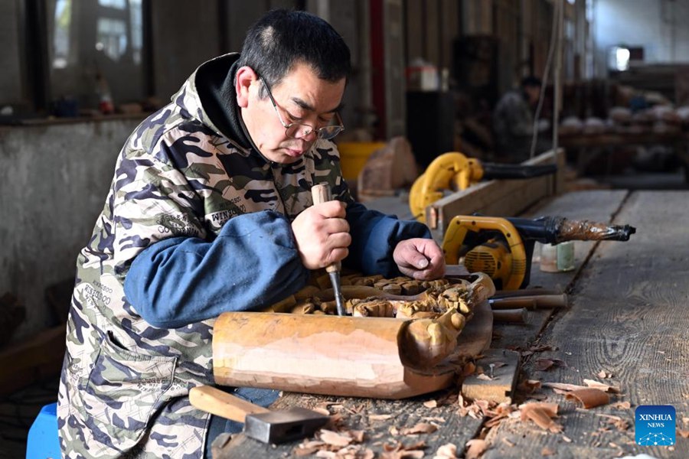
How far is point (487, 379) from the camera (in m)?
1.621
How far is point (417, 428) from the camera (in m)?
1.488
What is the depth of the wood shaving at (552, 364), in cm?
182.6
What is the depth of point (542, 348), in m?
1.952
